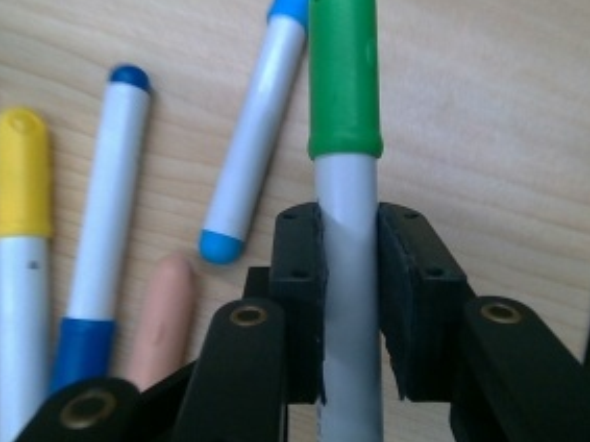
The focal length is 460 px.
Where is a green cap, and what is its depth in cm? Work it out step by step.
Position in the image: (342, 67)
Opposite edges: (311, 59), (376, 59)
Apparent size = 376 - 311 = 65 px
Actual size ≈ 1.6 cm
Distance = focal length · actual size / apparent size = 460 · 1.6 / 65 = 11.3 cm
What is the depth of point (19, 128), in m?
0.15
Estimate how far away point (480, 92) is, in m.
0.17
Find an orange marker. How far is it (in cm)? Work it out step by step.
Position in the image: (169, 303)
Opposite edges: (140, 316), (188, 328)
Apparent size = √((188 - 140)² + (328 - 316)²) = 49 px
Actual size ≈ 1.6 cm
Distance = focal length · actual size / apparent size = 460 · 1.6 / 49 = 15.0 cm
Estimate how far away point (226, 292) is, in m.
0.16
